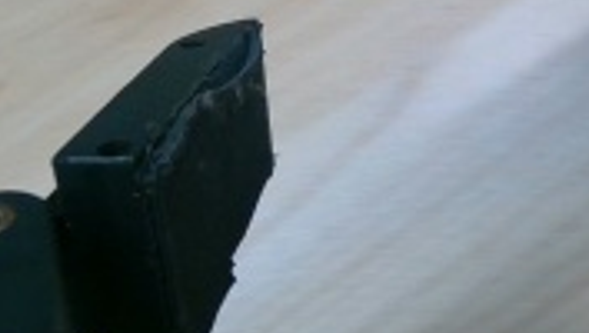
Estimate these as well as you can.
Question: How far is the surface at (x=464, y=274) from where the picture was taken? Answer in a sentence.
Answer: By my estimate, the surface at (x=464, y=274) is 14.4 centimeters from the camera.

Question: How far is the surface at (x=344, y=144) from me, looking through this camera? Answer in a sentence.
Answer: Measured from the camera, the surface at (x=344, y=144) is 16.3 centimeters away.

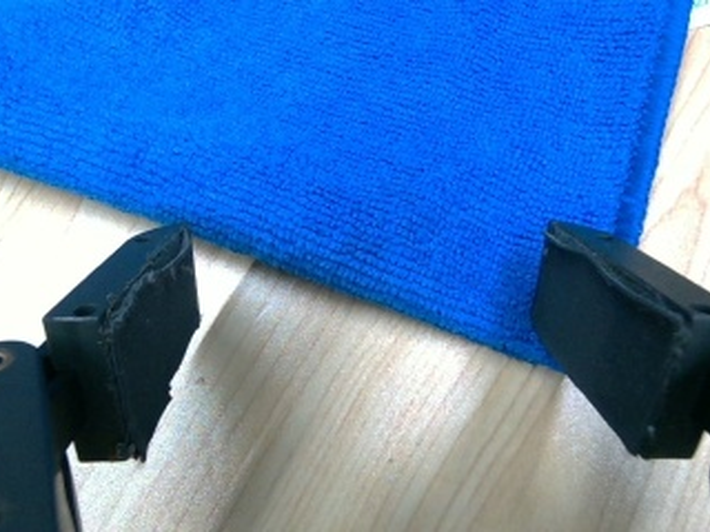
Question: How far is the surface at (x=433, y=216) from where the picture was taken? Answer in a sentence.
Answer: By my estimate, the surface at (x=433, y=216) is 9.8 centimeters from the camera.

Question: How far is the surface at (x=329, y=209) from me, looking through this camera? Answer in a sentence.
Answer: Measured from the camera, the surface at (x=329, y=209) is 9.8 centimeters away.

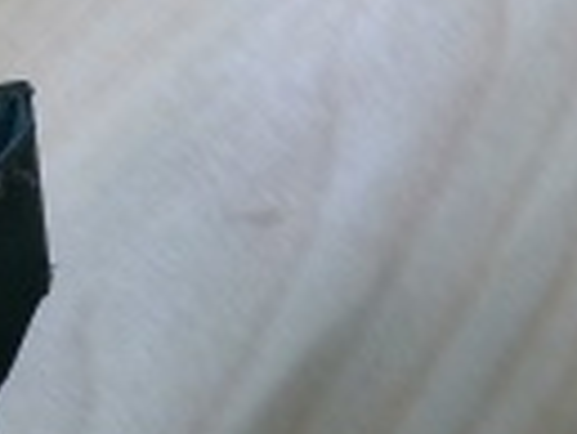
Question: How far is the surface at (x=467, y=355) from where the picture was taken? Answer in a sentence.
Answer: By my estimate, the surface at (x=467, y=355) is 13.0 centimeters from the camera.

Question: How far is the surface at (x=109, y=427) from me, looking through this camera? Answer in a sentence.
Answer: Measured from the camera, the surface at (x=109, y=427) is 13.7 centimeters away.

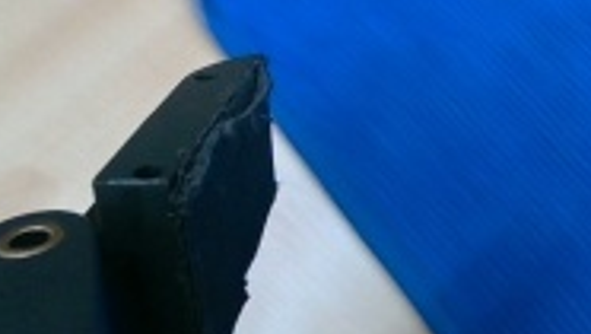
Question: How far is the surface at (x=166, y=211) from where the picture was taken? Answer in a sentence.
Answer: By my estimate, the surface at (x=166, y=211) is 7.9 centimeters from the camera.

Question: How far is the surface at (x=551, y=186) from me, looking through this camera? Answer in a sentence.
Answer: Measured from the camera, the surface at (x=551, y=186) is 14.5 centimeters away.

